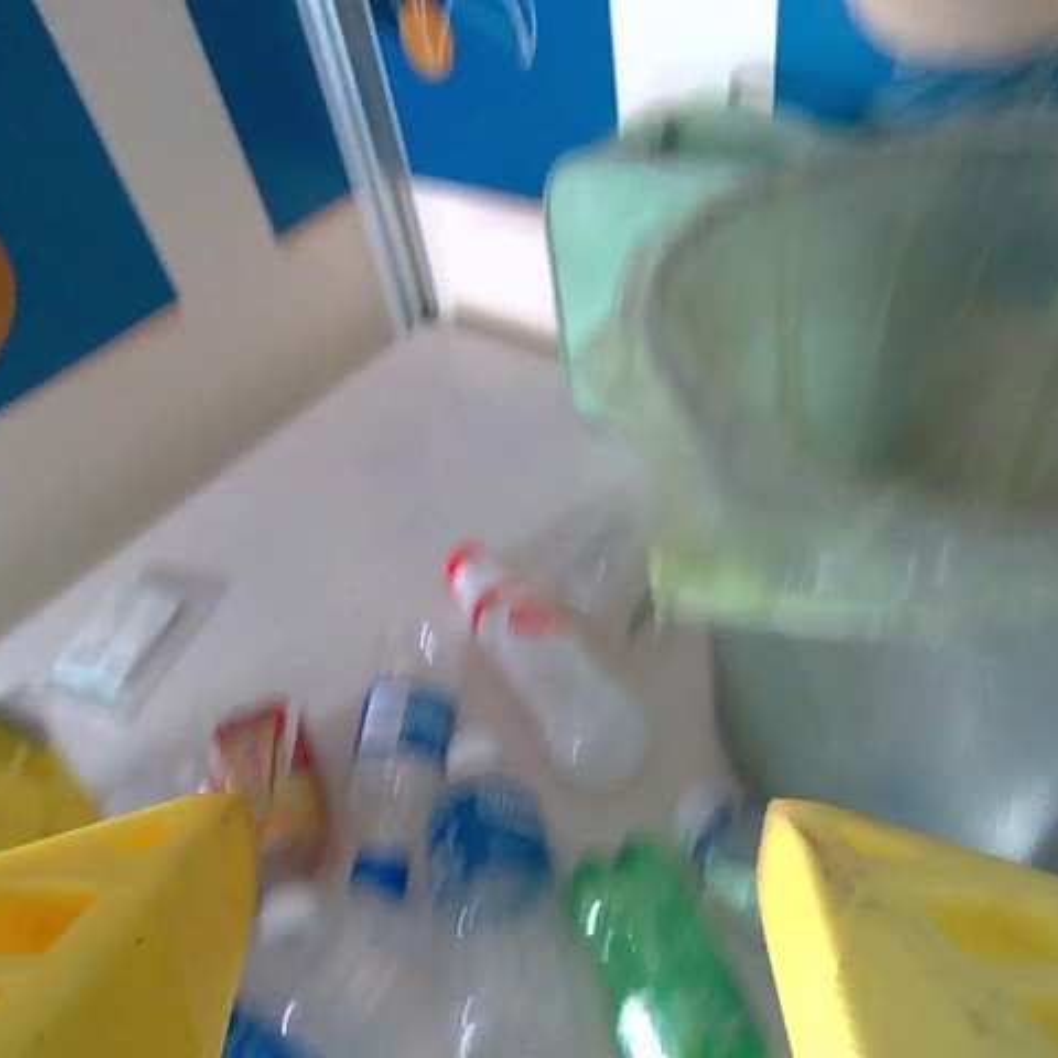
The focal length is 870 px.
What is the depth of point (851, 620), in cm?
27.6
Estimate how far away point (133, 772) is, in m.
0.561
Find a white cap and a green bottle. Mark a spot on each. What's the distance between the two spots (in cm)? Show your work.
White cap: at (474, 754), depth ≈ 47.6 cm
Green bottle: at (675, 1001), depth ≈ 36.1 cm
Difference across the image ≈ 11.4 cm
Depth difference = 47.6 - 36.1 = 11.5 cm
Straight-line distance = √(difference across the image² + depth difference²) = √(11.4² + 11.5²) = 16.2 cm
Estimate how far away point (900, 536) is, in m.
0.235
